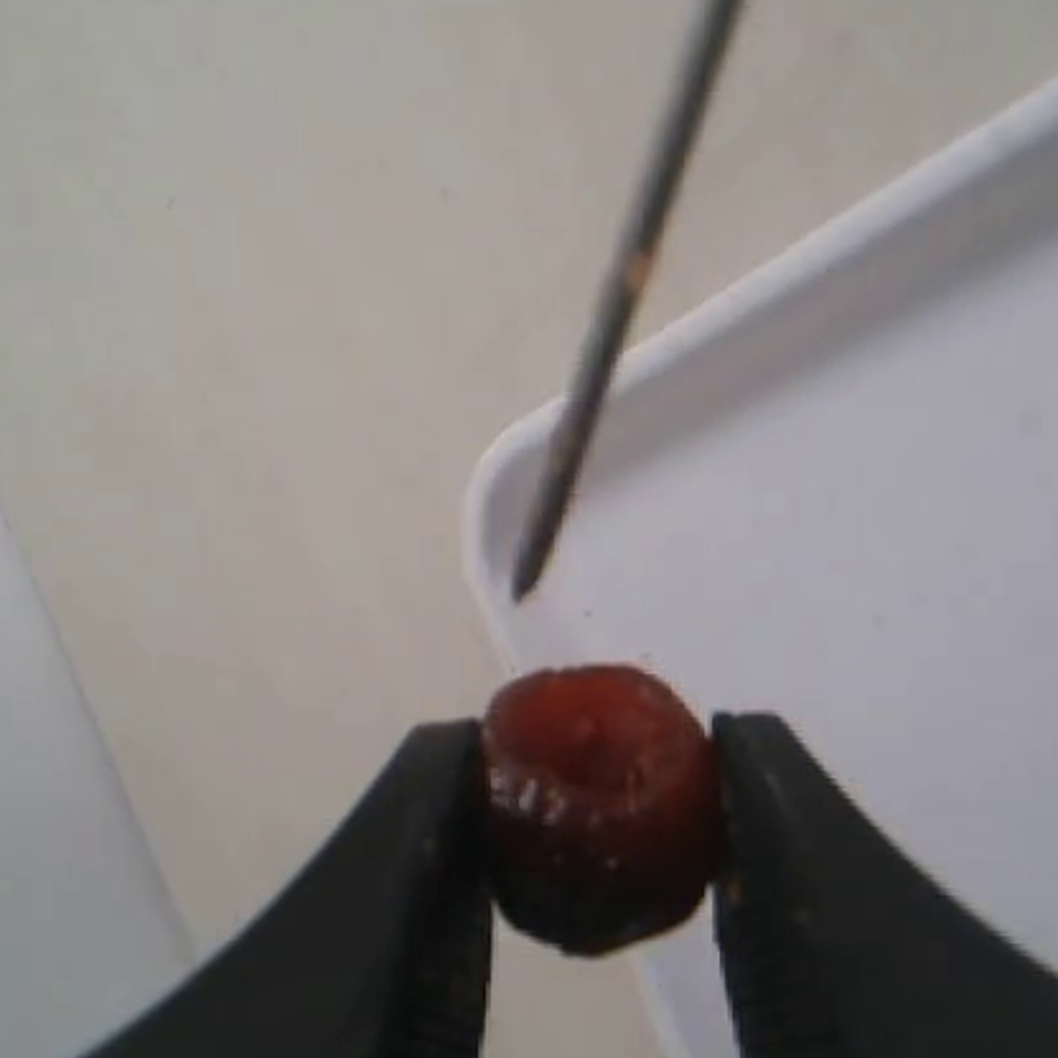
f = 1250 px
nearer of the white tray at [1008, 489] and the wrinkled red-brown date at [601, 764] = the wrinkled red-brown date
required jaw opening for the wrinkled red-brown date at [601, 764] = 1.9 cm
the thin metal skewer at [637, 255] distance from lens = 24.2 cm
